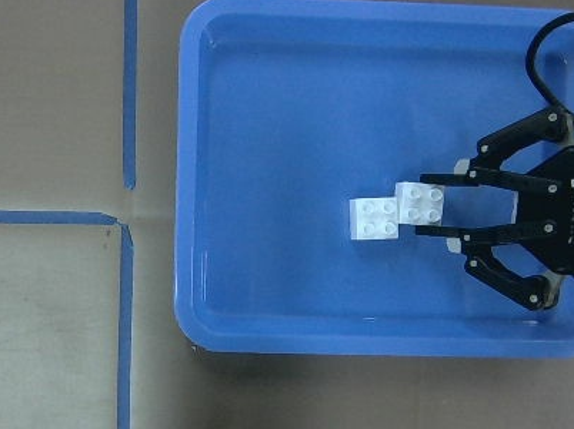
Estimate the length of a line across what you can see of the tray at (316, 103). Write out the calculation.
True span ≈ 26.3 cm
Opposite edges: (390, 354), (399, 3)
Apparent span = sqrt((399 - 390)^2 + (354 - 3)^2) = 351 px
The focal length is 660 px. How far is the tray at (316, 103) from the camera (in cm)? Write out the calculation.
Depth = focal length * true span / apparent span = 660 * 26.3 / 351 = 49.5 cm
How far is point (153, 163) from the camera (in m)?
0.521
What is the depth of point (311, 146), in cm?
52.4
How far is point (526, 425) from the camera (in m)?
0.539
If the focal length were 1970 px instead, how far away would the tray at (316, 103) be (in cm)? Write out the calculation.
Depth = focal length * true span / apparent span = 1970 * 26.3 / 351 = 147.6 cm
